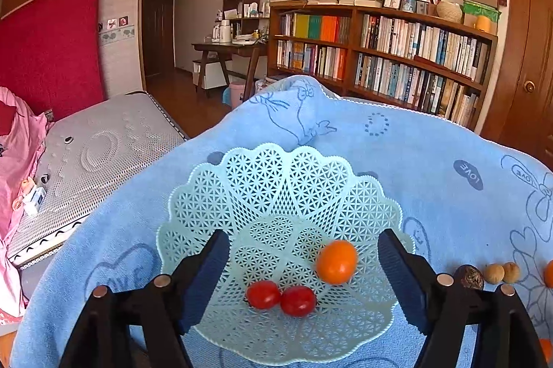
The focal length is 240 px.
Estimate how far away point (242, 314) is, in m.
0.158
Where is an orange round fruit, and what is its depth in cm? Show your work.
Pixel: (337, 261)
Edges: (315, 262), (358, 262)
Apparent size = 358 - 315 = 43 px
True size ~ 3.7 cm
Distance from the camera = focal length * true size / apparent size = 240 * 3.7 / 43 = 20.7 cm
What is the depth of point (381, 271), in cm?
18.7
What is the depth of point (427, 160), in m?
0.376
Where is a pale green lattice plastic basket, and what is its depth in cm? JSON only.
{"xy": [265, 181], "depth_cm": 25.9}
